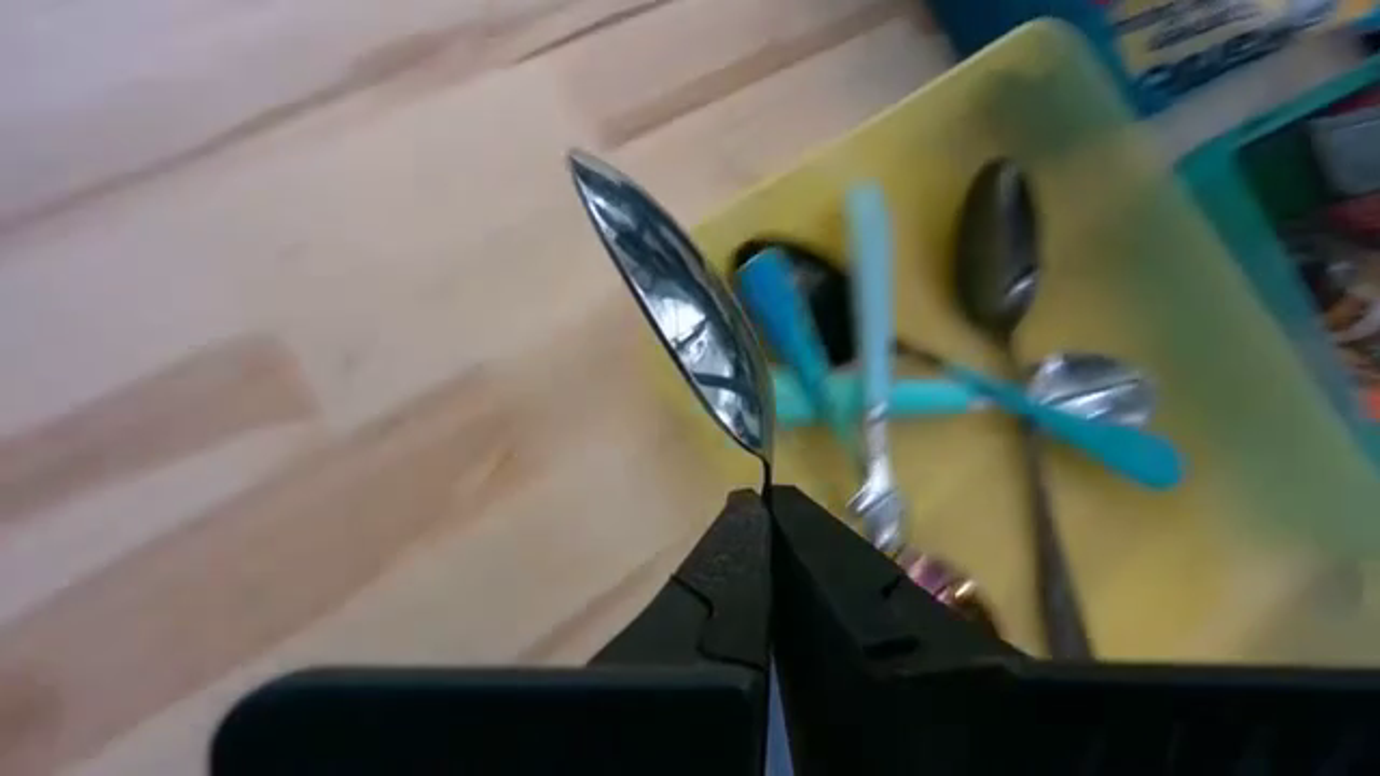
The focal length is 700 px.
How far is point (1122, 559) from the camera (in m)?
0.296
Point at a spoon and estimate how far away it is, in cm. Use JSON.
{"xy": [999, 233], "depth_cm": 28.0}
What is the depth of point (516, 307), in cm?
23.8
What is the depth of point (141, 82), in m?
0.214
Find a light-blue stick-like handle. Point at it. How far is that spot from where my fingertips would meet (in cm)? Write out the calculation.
Where the fingertips would meet: pixel (761, 517), depth ≈ 11.0 cm
Light-blue stick-like handle: pixel (768, 292), depth ≈ 24.5 cm
Ahead = object depth - fingertip depth = 24.5 - 11.0 = 13.5 cm
Right of the fingertips ≈ 1.5 cm
Down from the fingertips ≈ -5.5 cm
Total distance = √(ahead² + right² + down²) = √(13.5² + 1.5² + (-5.5)²) = 14.7 cm
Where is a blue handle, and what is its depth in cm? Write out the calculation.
Position in the image: (1128, 449)
Opposite edges: (949, 371), (1182, 474)
Span in the image = √((1182 - 949)² + (474 - 371)²) = 255 px
Physical span ≈ 10.3 cm
Distance from the camera = focal length × physical span / span in the image = 700 × 10.3 / 255 = 28.3 cm
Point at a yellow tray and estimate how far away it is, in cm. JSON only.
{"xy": [1199, 557], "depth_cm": 30.7}
